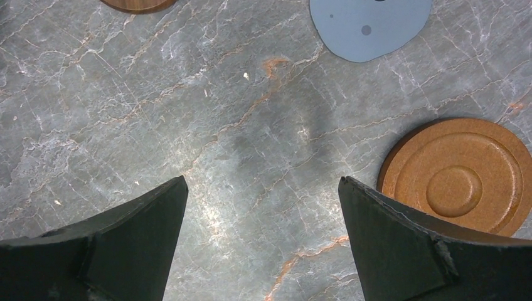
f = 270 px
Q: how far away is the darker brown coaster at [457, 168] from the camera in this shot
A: I'd say 7.8 inches.
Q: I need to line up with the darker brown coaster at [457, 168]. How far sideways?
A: Close to 5.7 inches right.
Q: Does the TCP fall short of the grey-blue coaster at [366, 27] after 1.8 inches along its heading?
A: yes
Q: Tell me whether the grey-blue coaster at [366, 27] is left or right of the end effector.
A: Looks like right.
